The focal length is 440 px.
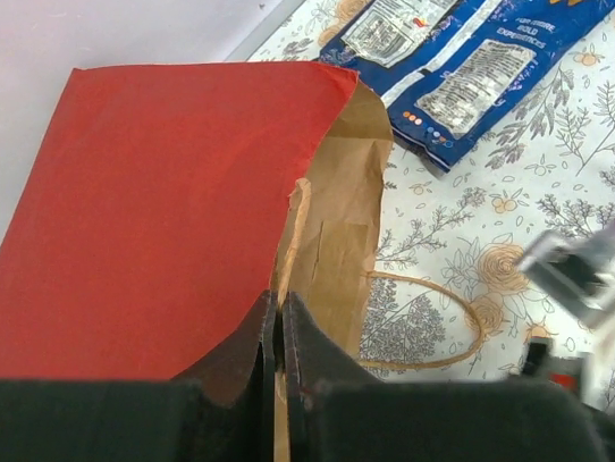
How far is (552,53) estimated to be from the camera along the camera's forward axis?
1.210 feet

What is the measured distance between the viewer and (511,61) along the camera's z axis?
1.228ft

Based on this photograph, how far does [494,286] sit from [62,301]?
30.4 centimetres

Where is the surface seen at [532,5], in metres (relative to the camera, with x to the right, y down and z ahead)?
(0.194, -0.194, 0.390)

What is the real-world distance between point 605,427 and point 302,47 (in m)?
0.411

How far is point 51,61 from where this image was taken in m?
0.373

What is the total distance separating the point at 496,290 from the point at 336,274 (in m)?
0.124

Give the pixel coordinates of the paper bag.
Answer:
(152, 193)

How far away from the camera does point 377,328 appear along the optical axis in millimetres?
353

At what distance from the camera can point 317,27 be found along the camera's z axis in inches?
18.41

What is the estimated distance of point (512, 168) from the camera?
0.365 metres

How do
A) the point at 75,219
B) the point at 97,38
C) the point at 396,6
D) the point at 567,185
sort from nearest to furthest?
the point at 75,219
the point at 567,185
the point at 97,38
the point at 396,6

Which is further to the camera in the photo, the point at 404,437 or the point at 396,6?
the point at 396,6

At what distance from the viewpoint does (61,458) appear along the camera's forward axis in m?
0.030

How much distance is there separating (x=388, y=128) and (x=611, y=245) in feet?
0.733

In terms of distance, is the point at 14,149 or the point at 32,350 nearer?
the point at 32,350

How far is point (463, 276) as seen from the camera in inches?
13.71

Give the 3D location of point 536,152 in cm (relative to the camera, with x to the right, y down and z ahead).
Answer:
(18.5, -6.3, 36.3)
